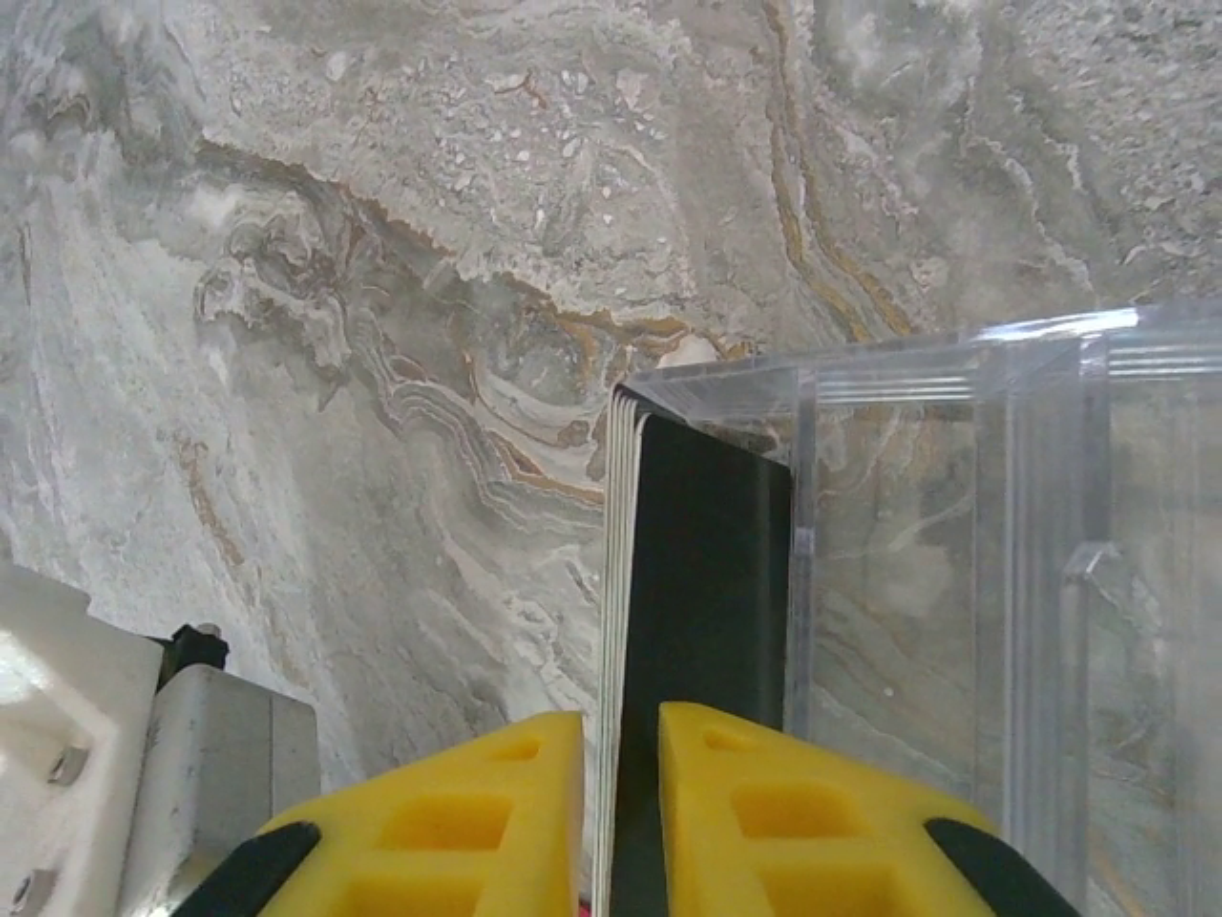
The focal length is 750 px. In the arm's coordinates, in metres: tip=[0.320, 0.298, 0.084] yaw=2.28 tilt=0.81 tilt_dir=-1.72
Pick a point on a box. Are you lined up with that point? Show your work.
Box: pixel (1003, 631)
Spot straight below the gripper: (646, 732)
Error right in the image ≈ 0.035 m
Error up in the image ≈ 0.010 m
Image right, in the arm's axes = (cos(yaw), sin(yaw)) = (cos(2.28), sin(2.28)) = (-0.651, 0.759)
Image up, in the arm's axes = (-sin(yaw), cos(yaw)) = (-0.759, -0.651)
Move = error right × image right + error up × image up = 0.035 × (-0.651, 0.759) + 0.010 × (-0.759, -0.651) = (-0.030, 0.020) m
New position = tip + move = (0.320, 0.298) + (-0.030, 0.020) = (0.290, 0.318) m
Length of the move = √((-0.030)² + 0.020²) = 0.036 m
Lined up (within 0.02 m)? 0.036 ≥ 0.02, so no
